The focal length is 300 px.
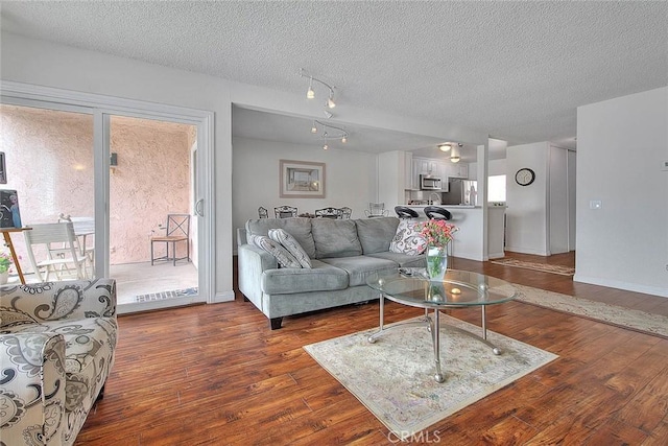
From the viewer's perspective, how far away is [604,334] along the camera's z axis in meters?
2.45

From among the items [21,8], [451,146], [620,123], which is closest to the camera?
[21,8]

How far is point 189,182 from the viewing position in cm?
330

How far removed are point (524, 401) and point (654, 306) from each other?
9.24ft

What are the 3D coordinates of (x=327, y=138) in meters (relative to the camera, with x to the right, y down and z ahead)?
(-0.14, -1.75, 6.29)

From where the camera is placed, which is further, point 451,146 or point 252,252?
point 451,146

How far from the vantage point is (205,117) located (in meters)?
3.25

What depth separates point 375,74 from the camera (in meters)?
3.24

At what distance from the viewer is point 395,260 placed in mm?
3424

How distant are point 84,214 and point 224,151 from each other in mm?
1437

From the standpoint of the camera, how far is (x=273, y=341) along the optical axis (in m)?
2.39

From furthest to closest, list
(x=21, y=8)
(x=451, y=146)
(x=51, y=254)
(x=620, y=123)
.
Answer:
(x=451, y=146)
(x=620, y=123)
(x=51, y=254)
(x=21, y=8)

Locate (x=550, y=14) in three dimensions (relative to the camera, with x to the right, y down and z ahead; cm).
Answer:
(158, -152, 221)

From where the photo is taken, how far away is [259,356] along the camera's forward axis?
2135 millimetres

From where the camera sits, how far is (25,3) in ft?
7.06

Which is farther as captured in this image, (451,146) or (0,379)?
(451,146)

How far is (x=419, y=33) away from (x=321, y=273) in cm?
218

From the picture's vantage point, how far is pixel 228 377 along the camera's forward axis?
1.87m

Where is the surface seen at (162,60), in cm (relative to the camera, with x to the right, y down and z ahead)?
(-166, -157, 293)

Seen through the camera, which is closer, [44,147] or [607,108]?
[44,147]

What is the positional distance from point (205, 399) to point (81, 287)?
0.89 m

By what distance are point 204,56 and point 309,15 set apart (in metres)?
1.23

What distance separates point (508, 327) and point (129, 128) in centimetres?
399
